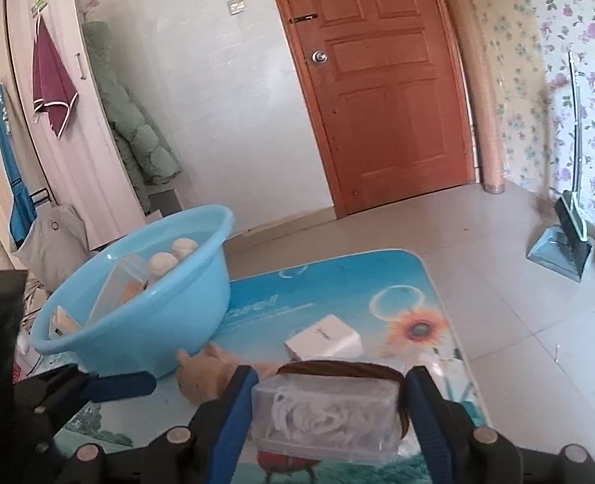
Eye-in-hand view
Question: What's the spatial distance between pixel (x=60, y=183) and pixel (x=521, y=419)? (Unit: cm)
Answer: 154.2 cm.

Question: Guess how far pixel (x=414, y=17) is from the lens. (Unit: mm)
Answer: 1360 mm.

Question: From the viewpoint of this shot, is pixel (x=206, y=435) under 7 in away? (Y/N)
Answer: Y.

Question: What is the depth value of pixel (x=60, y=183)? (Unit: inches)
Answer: 35.8 in.

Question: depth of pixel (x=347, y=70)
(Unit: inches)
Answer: 58.7 in.

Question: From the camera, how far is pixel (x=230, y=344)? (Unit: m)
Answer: 0.289 m.

